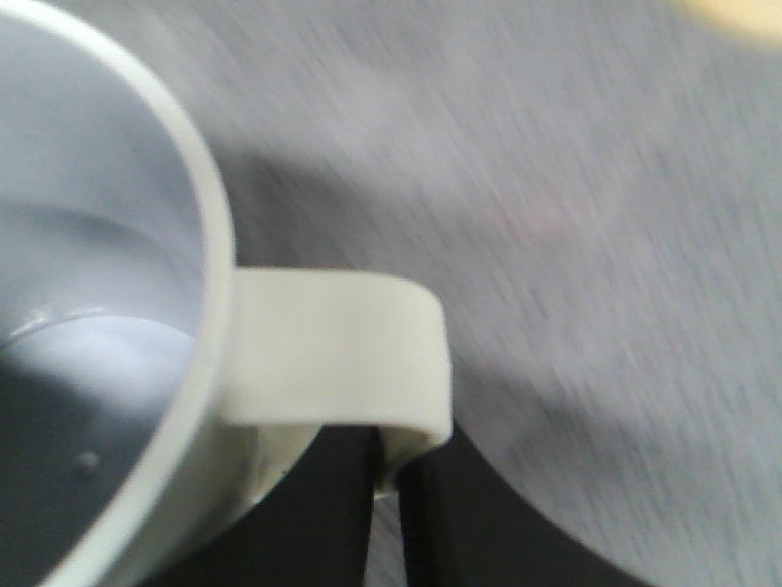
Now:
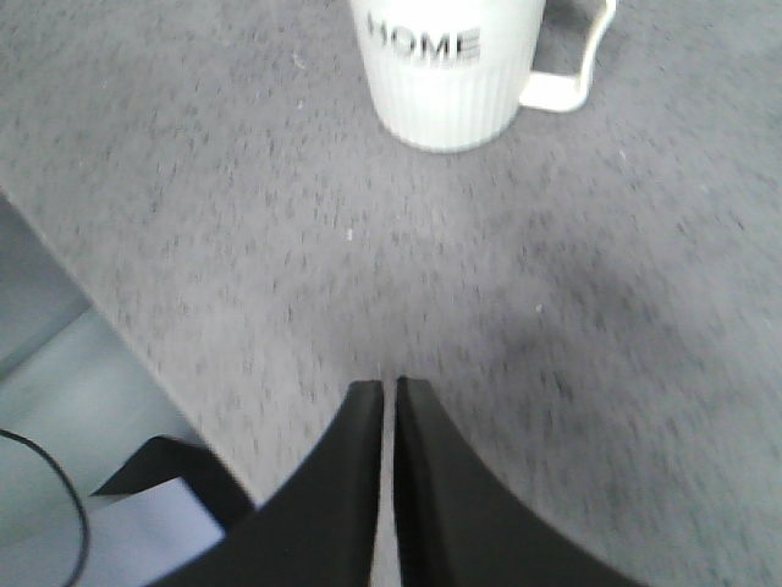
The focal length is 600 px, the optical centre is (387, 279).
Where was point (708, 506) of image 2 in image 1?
out of view
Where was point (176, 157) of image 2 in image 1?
out of view
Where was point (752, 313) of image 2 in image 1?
out of view
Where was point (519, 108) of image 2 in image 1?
out of view
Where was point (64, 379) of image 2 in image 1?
out of view
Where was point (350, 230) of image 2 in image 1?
out of view
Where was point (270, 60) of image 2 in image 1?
out of view
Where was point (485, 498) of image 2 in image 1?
on the gripper
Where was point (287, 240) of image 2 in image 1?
out of view
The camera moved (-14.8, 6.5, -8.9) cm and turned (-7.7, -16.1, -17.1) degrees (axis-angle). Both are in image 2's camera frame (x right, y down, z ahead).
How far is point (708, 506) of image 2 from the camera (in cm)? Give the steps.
Match in image 1: out of view, so can't triangulate
Depth ≈ 22.7 cm
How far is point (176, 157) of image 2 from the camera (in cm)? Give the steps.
Match in image 1: out of view, so can't triangulate
Depth ≈ 31.0 cm
